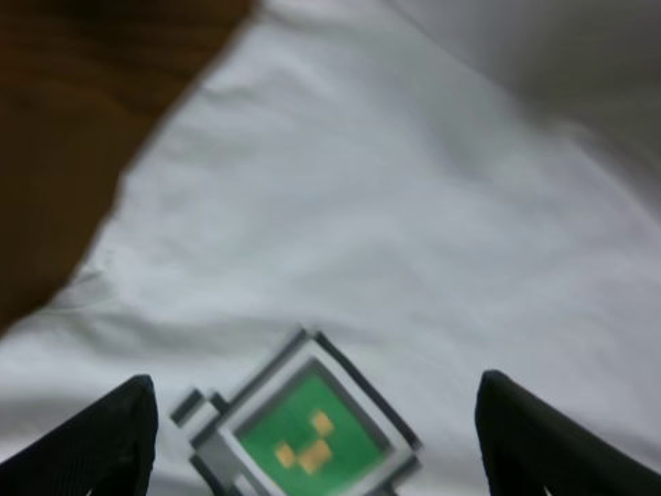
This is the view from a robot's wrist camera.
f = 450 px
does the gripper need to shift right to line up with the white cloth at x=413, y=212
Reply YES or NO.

YES

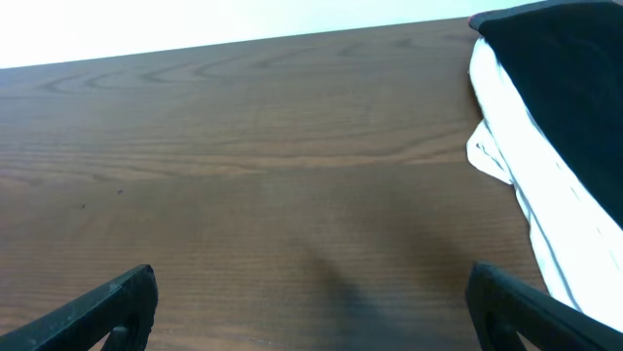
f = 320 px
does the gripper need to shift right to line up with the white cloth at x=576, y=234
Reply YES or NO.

YES

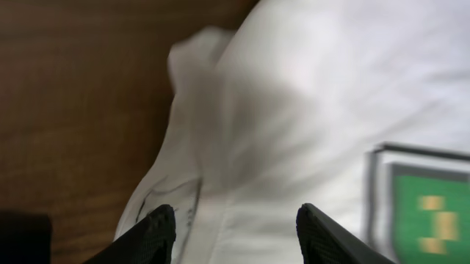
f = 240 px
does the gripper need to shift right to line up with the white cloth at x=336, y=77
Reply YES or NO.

YES

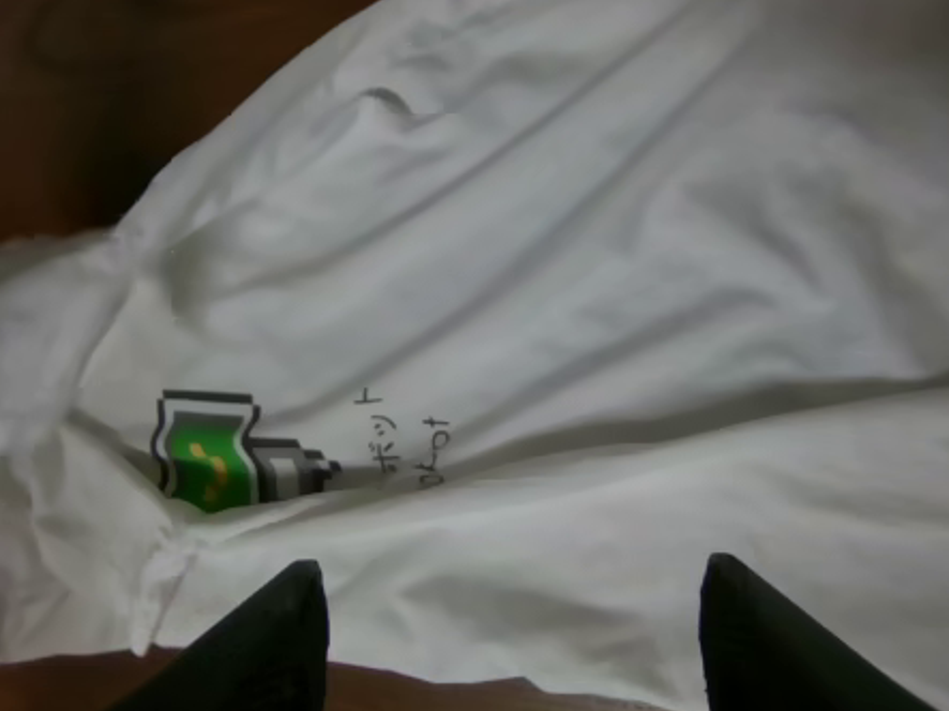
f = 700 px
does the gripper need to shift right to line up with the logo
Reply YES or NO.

NO

